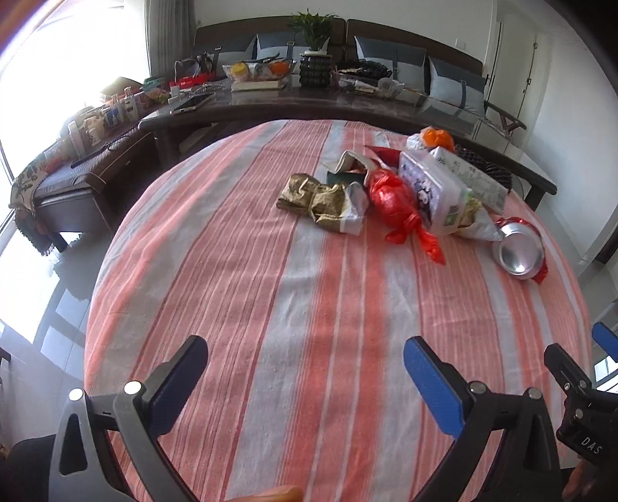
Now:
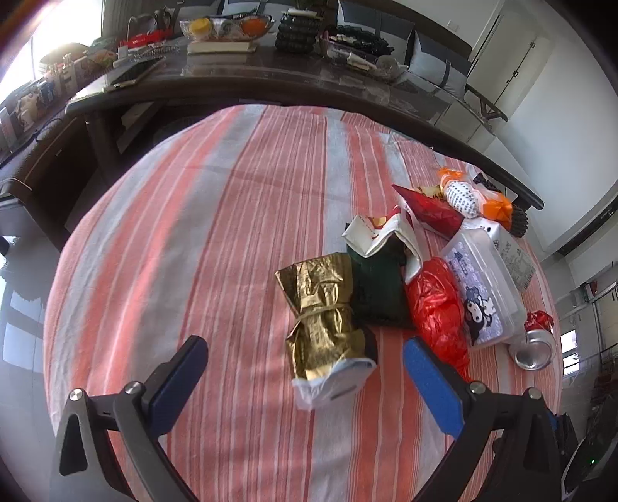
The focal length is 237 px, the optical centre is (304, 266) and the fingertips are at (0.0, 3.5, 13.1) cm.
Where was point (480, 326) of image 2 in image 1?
[428, 204]
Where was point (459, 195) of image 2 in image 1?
[411, 141]
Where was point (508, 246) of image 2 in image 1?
[456, 164]
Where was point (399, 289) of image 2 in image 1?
[364, 190]
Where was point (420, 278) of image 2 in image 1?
[372, 175]
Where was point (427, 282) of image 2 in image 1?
[377, 175]
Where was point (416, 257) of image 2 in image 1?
[370, 168]
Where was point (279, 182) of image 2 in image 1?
[290, 152]
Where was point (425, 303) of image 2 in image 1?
[376, 185]
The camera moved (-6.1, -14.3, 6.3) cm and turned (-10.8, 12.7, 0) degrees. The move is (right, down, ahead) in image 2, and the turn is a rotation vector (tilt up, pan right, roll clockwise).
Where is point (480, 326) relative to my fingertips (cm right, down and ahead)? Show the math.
Match in image 1: (428, 204)
Lens distortion: too large to triangulate
Estimated depth ≈ 14.0 cm
Right of the camera ≈ 13.4 cm
Down from the camera ≈ 4.6 cm
Offset = (right, down, depth) − fingertips = (13.4, 4.6, 14.0) − (0.0, 3.5, 13.1) = (13.4, 1.1, 0.9) cm
If I closed now, would that point be between the fingertips? no
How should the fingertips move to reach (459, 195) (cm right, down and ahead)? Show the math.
Match in image 1: (411, 141)
Lens distortion: too large to triangulate
Estimated depth ≈ 17.8 cm
Right of the camera ≈ 14.3 cm
Down from the camera ≈ -6.6 cm
Offset = (right, down, depth) − fingertips = (14.3, -6.6, 17.8) − (0.0, 3.5, 13.1) = (14.3, -10.1, 4.7) cm
If I closed now, would that point be between the fingertips? no
